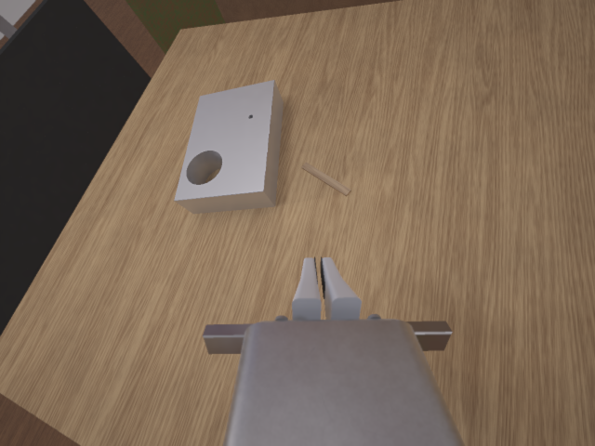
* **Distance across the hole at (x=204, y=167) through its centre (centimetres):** 5.5
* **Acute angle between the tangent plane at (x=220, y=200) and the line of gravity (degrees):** 2
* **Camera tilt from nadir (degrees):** 28
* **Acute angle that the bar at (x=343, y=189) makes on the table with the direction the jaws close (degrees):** 43
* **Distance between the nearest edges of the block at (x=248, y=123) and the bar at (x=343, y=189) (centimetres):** 3.5
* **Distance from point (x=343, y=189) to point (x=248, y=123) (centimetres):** 16.1
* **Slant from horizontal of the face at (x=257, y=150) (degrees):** 0
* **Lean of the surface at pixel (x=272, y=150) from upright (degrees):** 0
